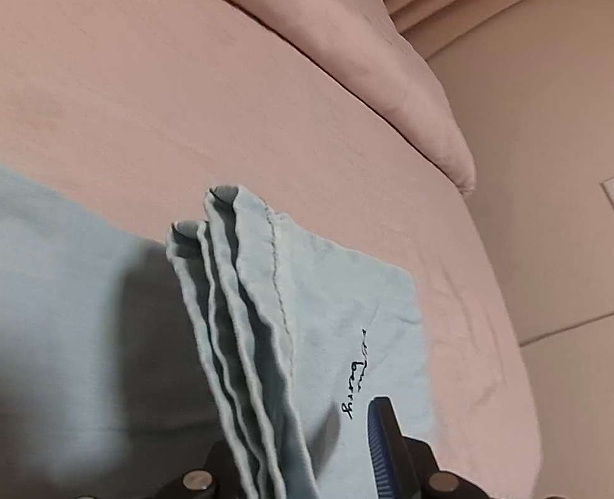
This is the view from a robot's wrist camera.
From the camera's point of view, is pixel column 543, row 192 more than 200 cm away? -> nope
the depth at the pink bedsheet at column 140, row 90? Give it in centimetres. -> approximately 22.0 cm
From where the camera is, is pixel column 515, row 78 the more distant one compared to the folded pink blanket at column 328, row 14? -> yep
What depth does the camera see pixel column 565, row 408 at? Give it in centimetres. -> approximately 84.0 cm
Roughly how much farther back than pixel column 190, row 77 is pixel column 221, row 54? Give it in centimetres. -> approximately 5.3 cm
